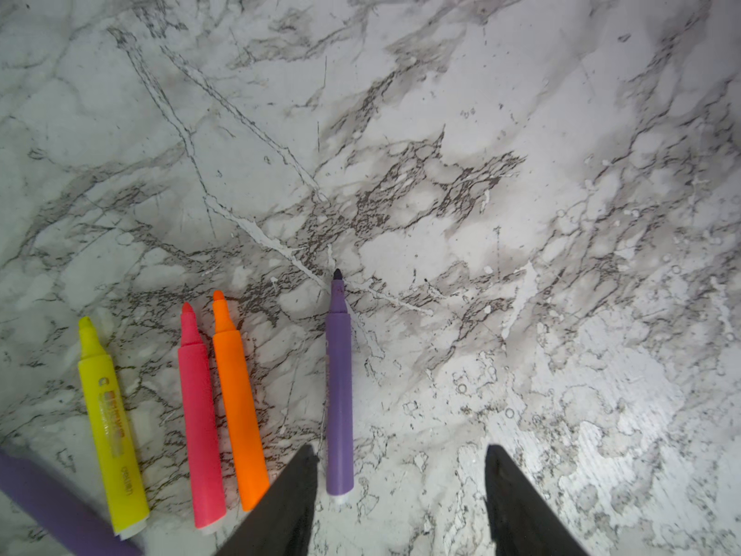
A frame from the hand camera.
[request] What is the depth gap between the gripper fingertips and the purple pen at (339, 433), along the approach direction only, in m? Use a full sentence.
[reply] The approach-axis offset between the TCP and the purple pen at (339, 433) is 0.058 m.
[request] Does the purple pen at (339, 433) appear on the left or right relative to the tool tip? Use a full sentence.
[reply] To center on the purple pen at (339, 433), the arm must translate left.
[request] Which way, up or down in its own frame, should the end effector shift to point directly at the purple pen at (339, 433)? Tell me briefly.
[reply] Move down.
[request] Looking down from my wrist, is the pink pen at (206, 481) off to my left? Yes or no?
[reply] Yes.
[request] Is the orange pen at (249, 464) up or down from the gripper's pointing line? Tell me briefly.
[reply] It's down.
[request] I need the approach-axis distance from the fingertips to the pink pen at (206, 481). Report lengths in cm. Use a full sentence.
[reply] The forward offset of the pink pen at (206, 481) from the gripper's fingertips along the tool axis is 4.7 cm.
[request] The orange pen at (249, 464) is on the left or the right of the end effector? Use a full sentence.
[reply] With the gripper as reference, the orange pen at (249, 464) sits to the left.
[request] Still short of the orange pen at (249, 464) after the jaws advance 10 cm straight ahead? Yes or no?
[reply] No.
